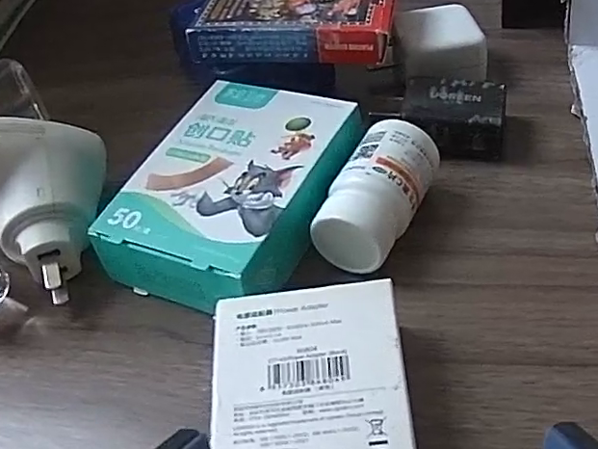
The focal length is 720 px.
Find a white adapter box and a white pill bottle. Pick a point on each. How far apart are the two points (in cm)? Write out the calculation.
White adapter box: pixel (315, 407), depth ≈ 20.2 cm
White pill bottle: pixel (377, 208), depth ≈ 25.1 cm
Difference in the image plane ≈ 6.3 cm
Depth difference = 25.1 − 20.2 = 4.9 cm
Straight-line distance = √(difference in the image plane² + depth difference²) = √(6.3² + 4.9²) = 8.0 cm
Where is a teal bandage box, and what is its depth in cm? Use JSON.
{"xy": [229, 193], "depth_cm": 25.7}
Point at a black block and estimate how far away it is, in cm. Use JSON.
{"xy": [458, 117], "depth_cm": 29.3}
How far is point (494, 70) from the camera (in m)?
0.350
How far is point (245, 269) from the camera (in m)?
0.235
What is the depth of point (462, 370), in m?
0.237
